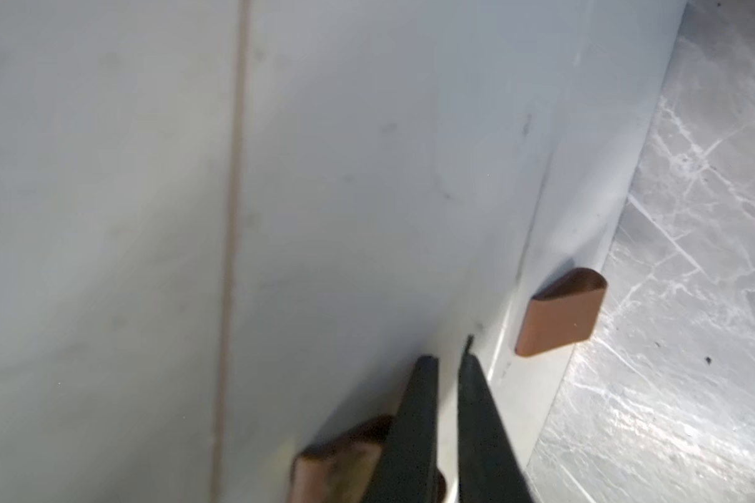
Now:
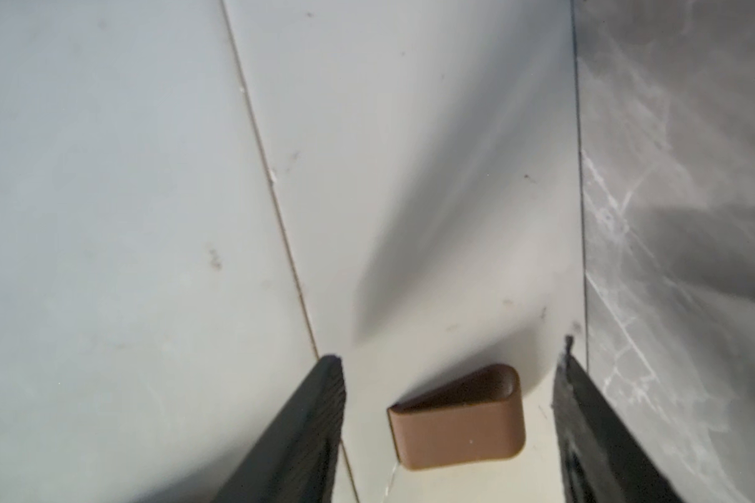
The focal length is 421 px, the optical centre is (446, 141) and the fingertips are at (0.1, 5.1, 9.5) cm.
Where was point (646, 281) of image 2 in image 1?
[714, 202]
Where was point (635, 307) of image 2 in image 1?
[694, 222]
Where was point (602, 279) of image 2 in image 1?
[659, 207]
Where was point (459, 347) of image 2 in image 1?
[570, 250]
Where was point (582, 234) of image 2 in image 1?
[635, 176]
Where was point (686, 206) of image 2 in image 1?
out of view
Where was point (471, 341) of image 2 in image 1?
[576, 245]
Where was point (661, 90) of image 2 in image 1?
out of view
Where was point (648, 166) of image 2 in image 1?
[746, 122]
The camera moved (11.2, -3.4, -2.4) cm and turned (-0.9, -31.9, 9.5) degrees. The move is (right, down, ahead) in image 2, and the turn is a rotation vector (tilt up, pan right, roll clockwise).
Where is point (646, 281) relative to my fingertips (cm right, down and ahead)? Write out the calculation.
Same point in image 1: (714, 202)
Lens distortion: small
With the camera's turn undone = (714, 202) rotated by (0.9, 31.9, -9.5) degrees = (1339, 130)
Parallax in x = 1339 - 646 = 693 px
Pixels from centre = 1339 - 446 = 893 px
Depth = (focal length * move right - pixels from centre * move ahead) / parallax = (421 * 11.2 - 893 * (-2.4)) / 693 = (4715.2 - (-2143.2)) / 693 = 6858.4 / 693 = 9.9 cm
Right of the camera ~ 4.7 cm
Down from the camera ~ 3.1 cm
From the fingertips = (right, down, depth) - fingertips = (4.7, 3.1, 9.9) - (0.1, 5.1, 9.5) = (4.6, -2.0, 0.4) cm
Between the fingers? maybe
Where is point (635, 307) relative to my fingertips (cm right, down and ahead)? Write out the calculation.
Same point in image 1: (694, 222)
Lens distortion: small
With the camera's turn undone = (694, 222) rotated by (0.9, 31.9, -9.5) degrees = (1274, 173)
Parallax in x = 1274 - 635 = 639 px
Pixels from centre = 1274 - 446 = 828 px
Depth = (focal length * move right - pixels from centre * move ahead) / parallax = (421 * 11.2 - 828 * (-2.4)) / 639 = (4715.2 - (-1987.2)) / 639 = 6702.4 / 639 = 10.5 cm
Right of the camera ~ 4.7 cm
Down from the camera ~ 3.9 cm
From the fingertips = (right, down, depth) - fingertips = (4.7, 3.9, 10.5) - (0.1, 5.1, 9.5) = (4.6, -1.2, 1.0) cm
Between the fingers? maybe
